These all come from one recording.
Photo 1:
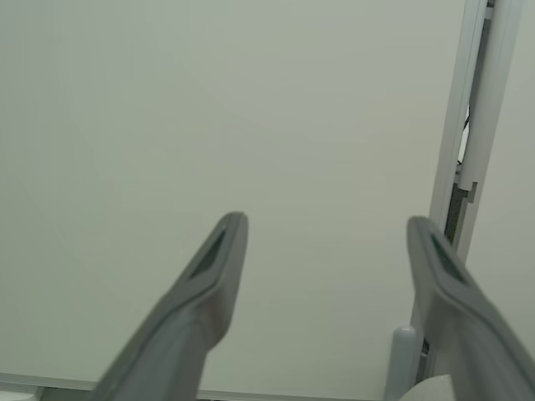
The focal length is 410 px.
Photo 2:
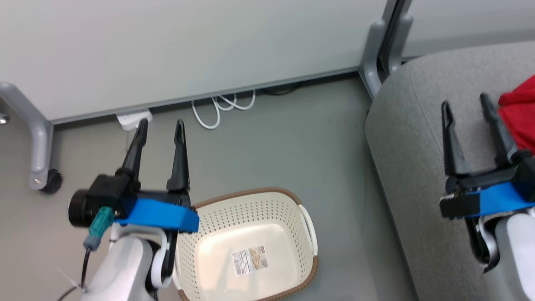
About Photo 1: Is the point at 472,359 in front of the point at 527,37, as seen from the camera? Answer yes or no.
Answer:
Yes.
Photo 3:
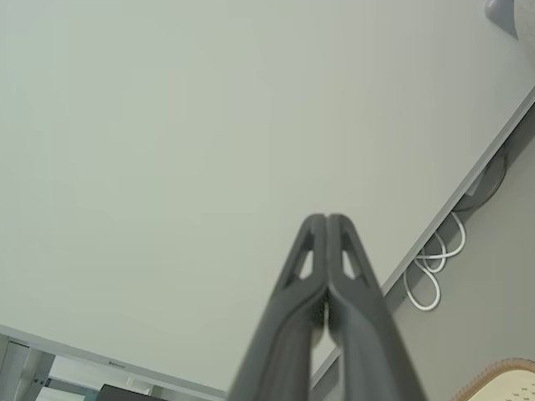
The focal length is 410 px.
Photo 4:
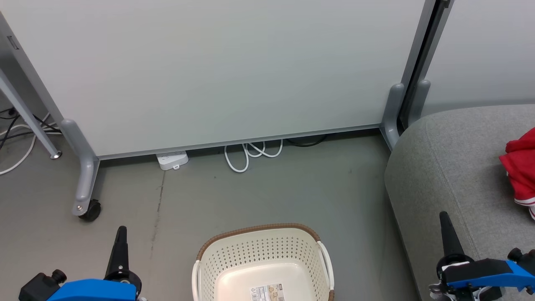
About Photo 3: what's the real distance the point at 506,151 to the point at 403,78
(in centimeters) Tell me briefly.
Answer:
Estimated: 29.7 cm.
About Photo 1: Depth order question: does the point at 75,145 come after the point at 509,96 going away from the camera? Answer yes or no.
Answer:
Yes.
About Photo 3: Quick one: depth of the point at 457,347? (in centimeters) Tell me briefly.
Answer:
65.7 cm from the camera.
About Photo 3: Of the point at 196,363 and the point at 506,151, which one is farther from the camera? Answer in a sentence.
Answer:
The point at 196,363 is more distant.
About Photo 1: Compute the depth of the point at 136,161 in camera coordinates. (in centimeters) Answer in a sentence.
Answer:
It's 63.3 cm away.
